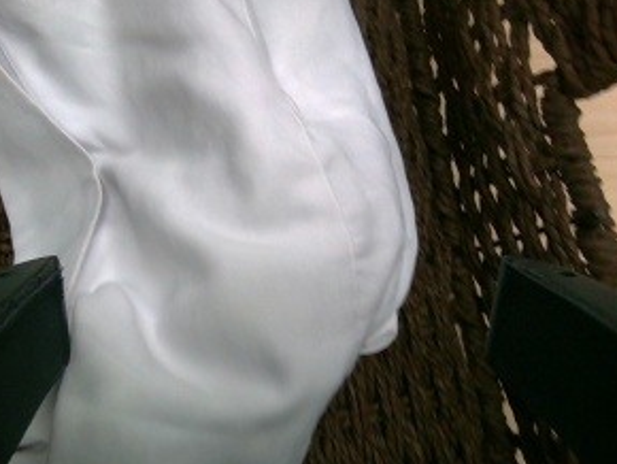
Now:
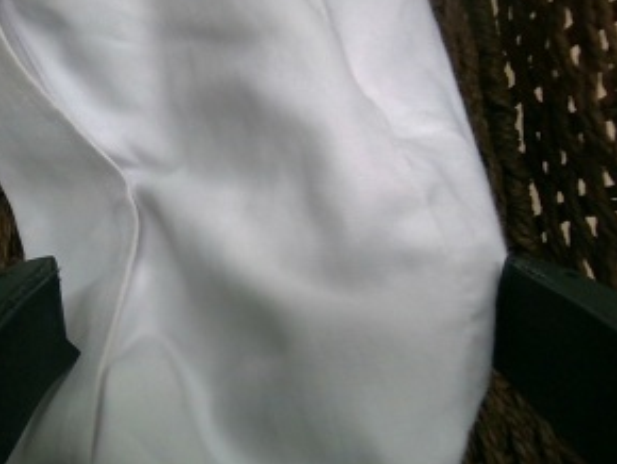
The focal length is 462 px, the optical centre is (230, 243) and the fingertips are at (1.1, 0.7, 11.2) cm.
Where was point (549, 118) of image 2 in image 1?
[461, 103]
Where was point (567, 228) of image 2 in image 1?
[477, 198]
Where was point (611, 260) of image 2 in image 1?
[506, 220]
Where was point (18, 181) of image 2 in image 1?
[3, 168]
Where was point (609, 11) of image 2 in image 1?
[497, 12]
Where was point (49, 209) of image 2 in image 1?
[30, 189]
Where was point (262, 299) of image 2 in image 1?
[193, 245]
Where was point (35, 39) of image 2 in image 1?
[13, 47]
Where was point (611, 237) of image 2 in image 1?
[505, 201]
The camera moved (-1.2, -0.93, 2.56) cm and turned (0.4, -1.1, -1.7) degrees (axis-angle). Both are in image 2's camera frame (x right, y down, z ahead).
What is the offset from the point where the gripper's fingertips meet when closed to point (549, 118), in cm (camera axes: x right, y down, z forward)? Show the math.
Same point in image 1: (461, 103)
Lens distortion: small
With the camera's turn undone = (461, 103) rotated by (-0.4, 1.1, 1.7) degrees = (476, 112)
Parallax in x = 476 − 549 = -73 px
Pixels from centre = 476 − 230 = 246 px
Depth = (focal length × move right − pixels from centre × move ahead) ÷ parallax = (462 × (-1.2) − 246 × 2.56) ÷ (-73) = (-554.4 − 629.76) ÷ (-73) = -1184.16 ÷ (-73) = 16.2 cm
Right of the camera ≈ 11.3 cm
Down from the camera ≈ -4.5 cm
From the fingertips = (right, down, depth) − fingertips = (11.3, -4.5, 16.2) − (1.1, 0.7, 11.2) = (10.2, -5.2, 5.0) cm
Between the fingers? no
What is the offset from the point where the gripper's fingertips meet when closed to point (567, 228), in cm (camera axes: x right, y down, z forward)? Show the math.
Same point in image 1: (477, 198)
Lens distortion: small
With the camera's turn undone = (477, 198) rotated by (-0.4, 1.1, 1.7) degrees = (490, 208)
Parallax in x = 490 − 567 = -77 px
Pixels from centre = 490 − 230 = 260 px
Depth = (focal length × move right − pixels from centre × move ahead) ÷ parallax = (462 × (-1.2) − 260 × 2.56) ÷ (-77) = (-554.4 − 665.6) ÷ (-77) = -1220 ÷ (-77) = 15.8 cm
Right of the camera ≈ 11.7 cm
Down from the camera ≈ -0.5 cm
From the fingertips = (right, down, depth) − fingertips = (11.7, -0.5, 15.8) − (1.1, 0.7, 11.2) = (10.6, -1.2, 4.6) cm
Between the fingers? no
